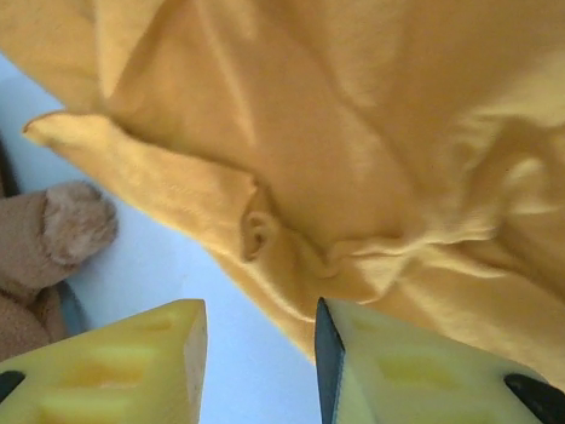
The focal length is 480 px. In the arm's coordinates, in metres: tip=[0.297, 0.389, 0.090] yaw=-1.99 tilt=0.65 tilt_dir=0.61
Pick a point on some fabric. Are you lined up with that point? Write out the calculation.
Fabric: at (362, 74)
Where the gripper would land if it went straight down: (374, 237)
Offset right in the picture ≈ -0.008 m
Offset up in the picture ≈ 0.049 m
Picture right, in the arm's axes = (cos(yaw), sin(yaw)) = (cos(-1.99), sin(-1.99)) = (-0.407, -0.913)
Picture up, in the arm's axes = (-sin(yaw), cos(yaw)) = (0.913, -0.407)
Move = offset right × picture right + offset up × picture up = -0.008 × (-0.407, -0.913) + 0.049 × (0.913, -0.407) = (0.048, -0.013) m
Goal = tip + move = (0.297, 0.389) + (0.048, -0.013) = (0.345, 0.376) m
Distance to move = √(0.048² + (-0.013)²) = 0.050 m
Lined up (within 0.02 m)? 0.050 ≥ 0.02, so no
